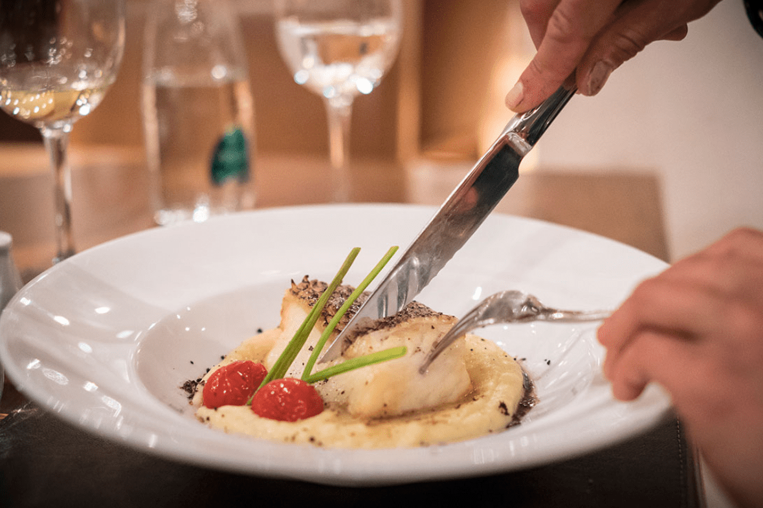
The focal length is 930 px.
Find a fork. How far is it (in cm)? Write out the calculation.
Location: (507, 313)
Edges: (417, 370), (609, 311)
Size in pixels = sqrt((609 - 417)^2 + (370 - 311)^2) = 201 px
True size: about 8.0 cm
Distance from the camera = focal length * true size / size in pixels = 930 * 8.0 / 201 = 37.0 cm
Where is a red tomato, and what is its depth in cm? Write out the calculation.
Location: (287, 400)
Edges: (252, 401), (322, 400)
Size in pixels = sqrt((322 - 252)^2 + (401 - 400)^2) = 70 px
True size: about 2.8 cm
Distance from the camera = focal length * true size / size in pixels = 930 * 2.8 / 70 = 37.2 cm
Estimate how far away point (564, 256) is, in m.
0.48
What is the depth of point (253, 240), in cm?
51.8
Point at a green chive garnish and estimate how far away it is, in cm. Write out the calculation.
Location: (307, 324)
Edges: (260, 387), (358, 247)
Size in pixels = sqrt((358 - 260)^2 + (387 - 247)^2) = 171 px
True size: about 7.3 cm
Distance from the camera = focal length * true size / size in pixels = 930 * 7.3 / 171 = 39.7 cm
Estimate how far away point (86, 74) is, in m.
0.46
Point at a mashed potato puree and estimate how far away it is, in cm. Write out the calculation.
Location: (384, 431)
Edges: (197, 413), (522, 396)
Size in pixels = sqrt((522 - 197)^2 + (413 - 396)^2) = 325 px
True size: about 12.8 cm
Distance from the camera = focal length * true size / size in pixels = 930 * 12.8 / 325 = 36.6 cm
